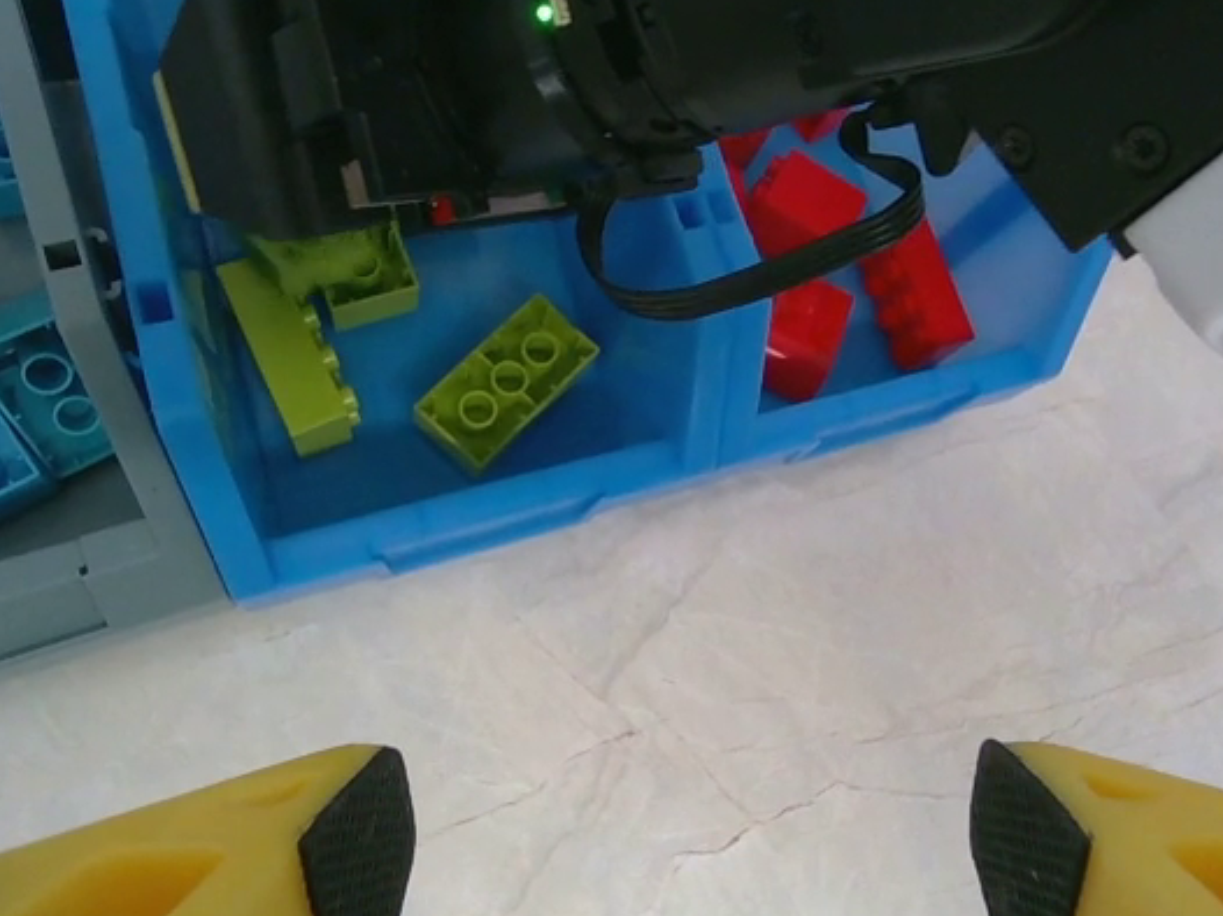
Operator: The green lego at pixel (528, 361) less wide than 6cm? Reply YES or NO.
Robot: YES
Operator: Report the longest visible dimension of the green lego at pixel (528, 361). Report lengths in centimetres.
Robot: ~6.6cm
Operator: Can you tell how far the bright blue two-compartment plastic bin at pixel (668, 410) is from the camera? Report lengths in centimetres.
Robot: ~29.6cm
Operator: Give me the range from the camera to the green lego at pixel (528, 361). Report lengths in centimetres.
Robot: ~33.0cm
